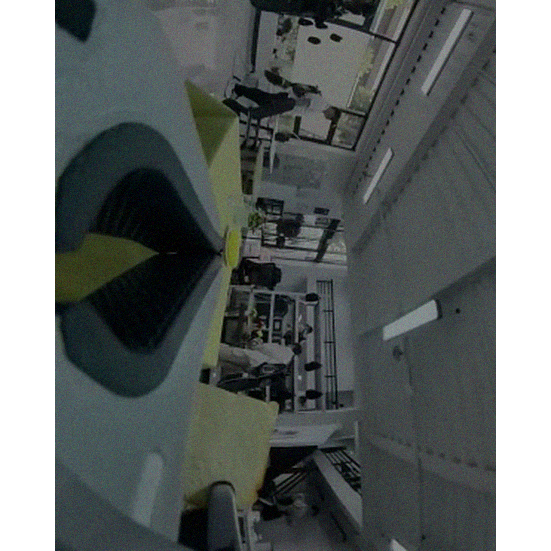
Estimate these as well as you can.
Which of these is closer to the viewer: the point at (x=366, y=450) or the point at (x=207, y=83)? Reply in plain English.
The point at (x=366, y=450) and the point at (x=207, y=83) differ in depth, and the closer of them is the point at (x=207, y=83).
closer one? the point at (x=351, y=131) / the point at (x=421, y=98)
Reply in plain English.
Measured from the camera, the closer of the point at (x=351, y=131) and the point at (x=421, y=98) is the point at (x=421, y=98).
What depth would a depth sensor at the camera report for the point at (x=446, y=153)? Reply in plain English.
In this image, the depth of the point at (x=446, y=153) is roughly 1.98 metres.
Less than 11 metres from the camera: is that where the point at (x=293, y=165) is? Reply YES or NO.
YES
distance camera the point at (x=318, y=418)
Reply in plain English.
The point at (x=318, y=418) sits 3.48 metres from the camera.
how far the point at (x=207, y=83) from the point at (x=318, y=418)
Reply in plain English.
The distance from the point at (x=207, y=83) to the point at (x=318, y=418) is 5.07 metres.
